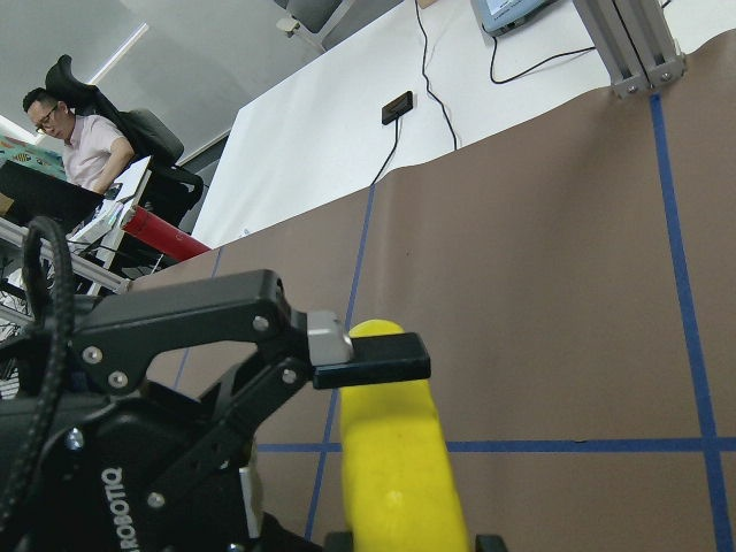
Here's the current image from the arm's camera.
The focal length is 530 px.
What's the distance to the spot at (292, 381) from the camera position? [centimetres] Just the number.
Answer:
19.9
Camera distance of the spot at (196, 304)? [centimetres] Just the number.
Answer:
19.0
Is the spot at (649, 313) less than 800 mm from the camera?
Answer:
yes
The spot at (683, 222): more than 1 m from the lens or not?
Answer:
no
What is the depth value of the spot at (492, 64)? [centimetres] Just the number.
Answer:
94.2
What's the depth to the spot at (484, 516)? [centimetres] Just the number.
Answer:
46.9
